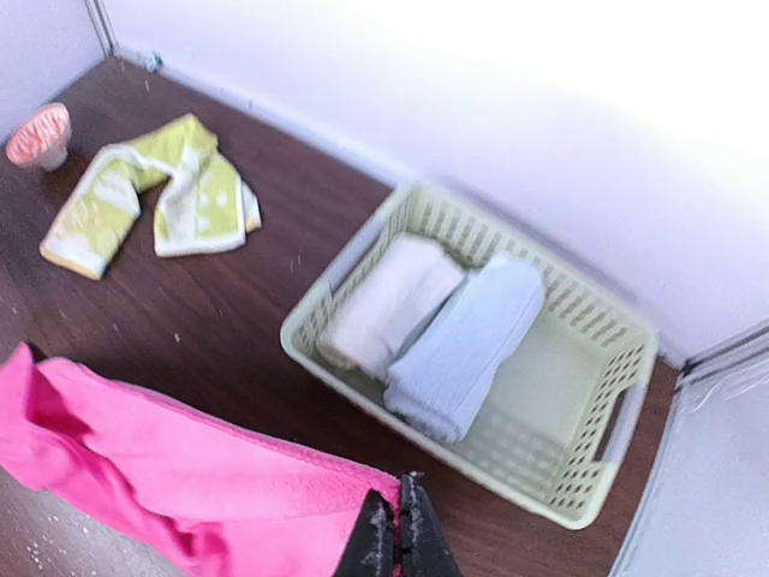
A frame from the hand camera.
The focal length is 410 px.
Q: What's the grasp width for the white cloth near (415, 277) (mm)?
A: 66mm.
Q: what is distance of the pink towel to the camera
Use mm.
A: 281mm.
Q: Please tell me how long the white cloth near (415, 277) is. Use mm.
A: 144mm.
